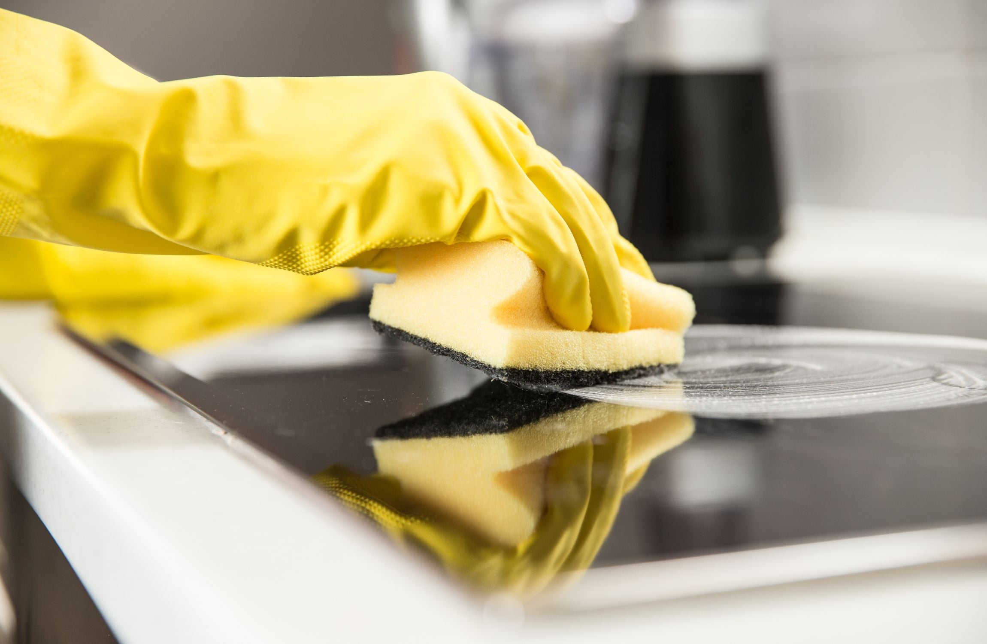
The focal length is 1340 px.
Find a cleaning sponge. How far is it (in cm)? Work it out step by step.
Pixel: (518, 318)
Edges: (376, 291), (681, 347)
Size in the image = √((681 - 376)² + (347 - 291)²) = 310 px
Physical size ≈ 10.0 cm
Distance = focal length × physical size / size in the image = 1340 × 10.0 / 310 = 43.2 cm
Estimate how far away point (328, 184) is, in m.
0.407
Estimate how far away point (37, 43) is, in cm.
41.1
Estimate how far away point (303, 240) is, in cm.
41.4
